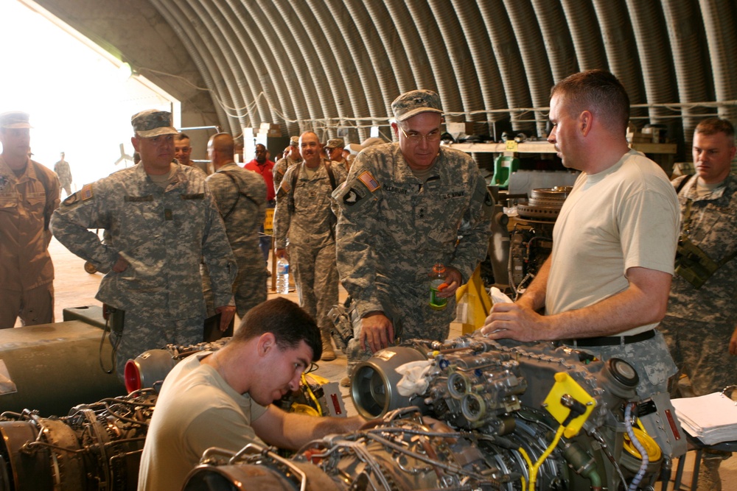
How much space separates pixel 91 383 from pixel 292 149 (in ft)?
18.8

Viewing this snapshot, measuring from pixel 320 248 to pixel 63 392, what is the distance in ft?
8.56

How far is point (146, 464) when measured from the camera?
204 cm

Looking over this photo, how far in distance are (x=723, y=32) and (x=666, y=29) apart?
147 centimetres

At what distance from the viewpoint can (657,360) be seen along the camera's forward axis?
7.73ft

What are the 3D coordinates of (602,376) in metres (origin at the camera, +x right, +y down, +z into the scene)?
(0.61, 0.34, 1.87)

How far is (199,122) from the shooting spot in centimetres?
1855

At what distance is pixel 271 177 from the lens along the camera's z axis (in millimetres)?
9695

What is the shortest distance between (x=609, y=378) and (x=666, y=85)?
8133 millimetres

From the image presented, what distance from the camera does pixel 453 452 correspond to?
1640 mm

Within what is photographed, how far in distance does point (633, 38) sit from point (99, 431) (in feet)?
29.3

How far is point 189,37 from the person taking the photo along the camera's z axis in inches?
692

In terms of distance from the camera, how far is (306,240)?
20.2 ft

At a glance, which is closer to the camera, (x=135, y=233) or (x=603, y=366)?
(x=603, y=366)

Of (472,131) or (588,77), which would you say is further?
(472,131)

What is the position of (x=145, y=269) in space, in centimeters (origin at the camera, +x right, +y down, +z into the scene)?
(-120, 13, 384)

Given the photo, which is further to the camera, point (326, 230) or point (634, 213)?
point (326, 230)

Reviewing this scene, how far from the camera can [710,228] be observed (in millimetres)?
4105

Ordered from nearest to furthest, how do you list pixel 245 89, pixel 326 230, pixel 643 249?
1. pixel 643 249
2. pixel 326 230
3. pixel 245 89

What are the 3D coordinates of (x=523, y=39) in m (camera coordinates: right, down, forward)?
(2.22, -2.95, 10.23)

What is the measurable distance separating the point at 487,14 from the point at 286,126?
7.14 m

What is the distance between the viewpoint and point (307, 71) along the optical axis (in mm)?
15516

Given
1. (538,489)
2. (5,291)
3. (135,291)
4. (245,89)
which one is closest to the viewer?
(538,489)
